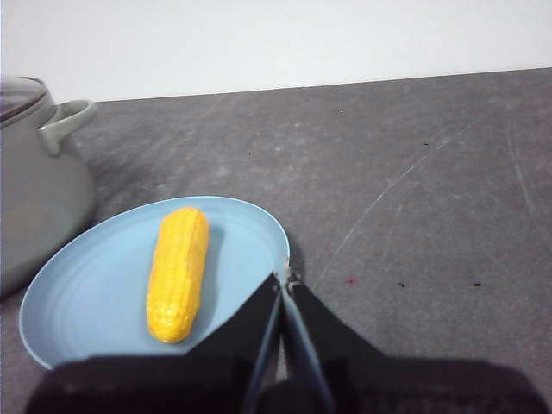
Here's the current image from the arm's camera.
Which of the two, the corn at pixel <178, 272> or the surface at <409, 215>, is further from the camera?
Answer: the surface at <409, 215>
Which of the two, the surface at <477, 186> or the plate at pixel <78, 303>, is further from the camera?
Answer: the surface at <477, 186>
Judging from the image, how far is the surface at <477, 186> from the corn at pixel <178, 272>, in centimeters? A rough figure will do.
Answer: 30 cm
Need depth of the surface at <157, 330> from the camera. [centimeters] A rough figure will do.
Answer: 25 cm
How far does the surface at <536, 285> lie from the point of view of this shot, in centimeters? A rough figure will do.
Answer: 27 cm
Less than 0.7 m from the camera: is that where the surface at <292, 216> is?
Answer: yep
